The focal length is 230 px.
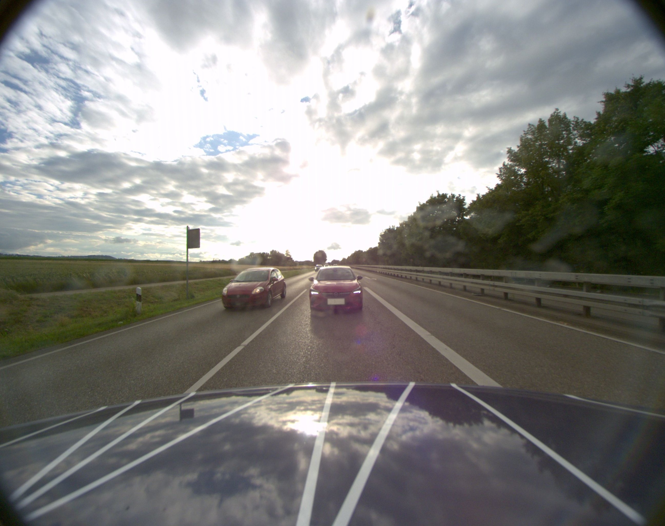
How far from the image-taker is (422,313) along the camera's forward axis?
749 cm

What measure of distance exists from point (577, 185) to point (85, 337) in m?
27.0

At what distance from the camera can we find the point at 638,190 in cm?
1151

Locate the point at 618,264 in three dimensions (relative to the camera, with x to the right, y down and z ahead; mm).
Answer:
(17923, -72, 14720)

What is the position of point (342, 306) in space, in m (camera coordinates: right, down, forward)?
(0.24, 1.18, 6.80)

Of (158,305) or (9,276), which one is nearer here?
(158,305)

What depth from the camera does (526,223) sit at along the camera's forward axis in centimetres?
1768

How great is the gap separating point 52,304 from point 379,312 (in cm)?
1202

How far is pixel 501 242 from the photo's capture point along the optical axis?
2155 centimetres

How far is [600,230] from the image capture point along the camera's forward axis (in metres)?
15.4

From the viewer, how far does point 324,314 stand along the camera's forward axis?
769 centimetres

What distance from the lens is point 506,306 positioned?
25.1ft

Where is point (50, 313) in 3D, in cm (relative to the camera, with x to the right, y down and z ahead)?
(-986, 166, 812)

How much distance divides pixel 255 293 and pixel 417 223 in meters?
40.6

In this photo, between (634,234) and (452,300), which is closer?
(452,300)

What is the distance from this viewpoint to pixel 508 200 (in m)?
20.6

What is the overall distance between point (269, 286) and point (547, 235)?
785 inches

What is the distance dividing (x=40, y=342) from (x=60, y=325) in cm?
243

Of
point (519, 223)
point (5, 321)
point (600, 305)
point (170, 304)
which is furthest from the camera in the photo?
point (519, 223)

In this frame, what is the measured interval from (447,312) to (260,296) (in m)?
6.24

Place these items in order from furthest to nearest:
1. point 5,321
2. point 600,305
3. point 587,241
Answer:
1. point 587,241
2. point 5,321
3. point 600,305

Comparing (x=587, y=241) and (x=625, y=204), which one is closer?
(x=625, y=204)

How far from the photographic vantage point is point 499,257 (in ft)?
85.0
